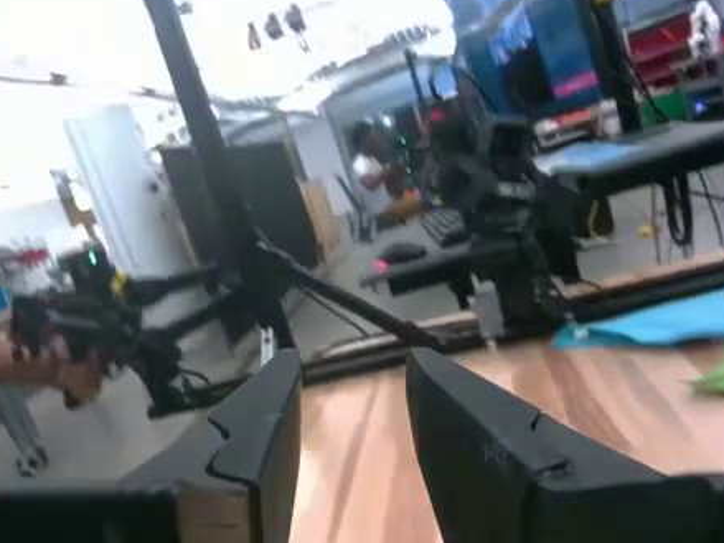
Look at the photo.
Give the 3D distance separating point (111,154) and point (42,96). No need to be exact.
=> Roughly 2 ft.
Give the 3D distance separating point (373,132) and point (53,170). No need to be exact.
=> Roughly 10 ft.
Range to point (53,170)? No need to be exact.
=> Roughly 14 ft.
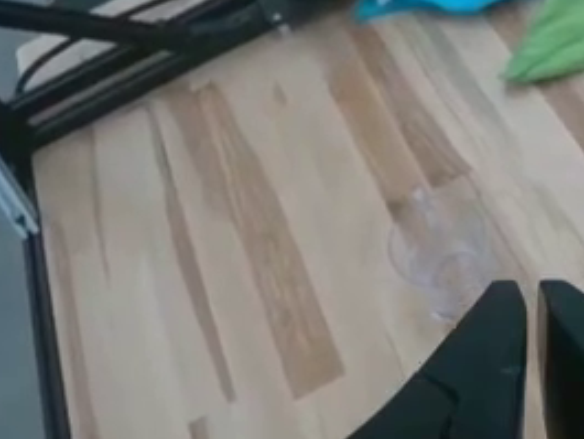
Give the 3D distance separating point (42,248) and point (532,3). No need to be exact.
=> Roughly 2 ft.
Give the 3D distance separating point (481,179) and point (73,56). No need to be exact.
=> Roughly 2 ft.
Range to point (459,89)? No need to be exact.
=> Roughly 2 ft.
